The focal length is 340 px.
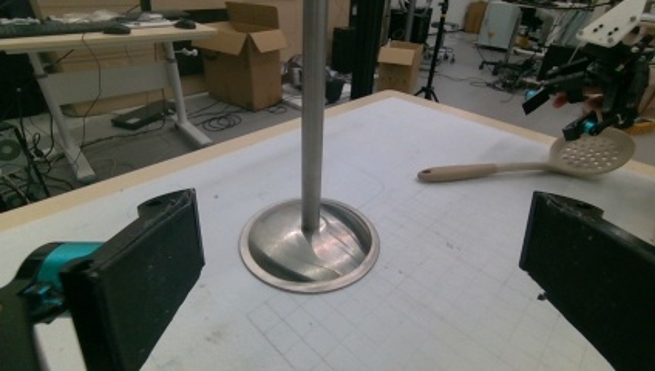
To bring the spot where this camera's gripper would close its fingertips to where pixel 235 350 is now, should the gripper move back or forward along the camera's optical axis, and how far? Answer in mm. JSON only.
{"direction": "forward", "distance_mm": 145}

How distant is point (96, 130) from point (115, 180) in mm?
1939

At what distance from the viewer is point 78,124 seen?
2.06 meters

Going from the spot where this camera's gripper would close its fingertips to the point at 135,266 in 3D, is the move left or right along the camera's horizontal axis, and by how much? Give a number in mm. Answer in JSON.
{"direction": "left", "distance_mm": 45}

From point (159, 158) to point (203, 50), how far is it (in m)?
1.01

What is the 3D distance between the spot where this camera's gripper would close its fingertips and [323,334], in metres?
0.20

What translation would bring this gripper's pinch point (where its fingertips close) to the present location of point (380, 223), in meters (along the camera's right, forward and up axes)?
(0.053, 0.281, -0.037)

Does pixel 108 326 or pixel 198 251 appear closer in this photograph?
pixel 108 326

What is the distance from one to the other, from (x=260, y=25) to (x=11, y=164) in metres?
1.65

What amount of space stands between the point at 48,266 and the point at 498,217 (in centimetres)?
44.0

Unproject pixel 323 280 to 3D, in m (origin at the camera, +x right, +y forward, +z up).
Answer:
(-0.004, 0.316, -0.090)

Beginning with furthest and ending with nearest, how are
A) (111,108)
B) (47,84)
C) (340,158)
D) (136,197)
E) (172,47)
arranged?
(111,108)
(172,47)
(47,84)
(340,158)
(136,197)

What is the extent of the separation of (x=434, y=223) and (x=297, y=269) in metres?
0.18

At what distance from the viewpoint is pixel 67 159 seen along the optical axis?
5.501 ft

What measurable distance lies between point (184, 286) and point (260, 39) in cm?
231.8

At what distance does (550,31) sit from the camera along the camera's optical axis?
3447 mm

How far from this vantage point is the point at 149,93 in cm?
229.2

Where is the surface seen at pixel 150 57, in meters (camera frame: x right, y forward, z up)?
(-1.091, 2.051, 0.784)

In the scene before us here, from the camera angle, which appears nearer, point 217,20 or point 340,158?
point 340,158

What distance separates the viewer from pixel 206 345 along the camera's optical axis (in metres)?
0.26

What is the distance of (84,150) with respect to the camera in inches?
71.03

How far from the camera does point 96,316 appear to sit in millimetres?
54

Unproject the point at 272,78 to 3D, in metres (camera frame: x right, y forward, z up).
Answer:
(-0.393, 2.386, 0.763)

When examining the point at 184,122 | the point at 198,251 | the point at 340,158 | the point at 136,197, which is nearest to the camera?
the point at 198,251

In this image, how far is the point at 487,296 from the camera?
1.023ft

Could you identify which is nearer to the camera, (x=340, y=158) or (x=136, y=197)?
(x=136, y=197)

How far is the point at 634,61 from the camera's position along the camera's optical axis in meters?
0.40
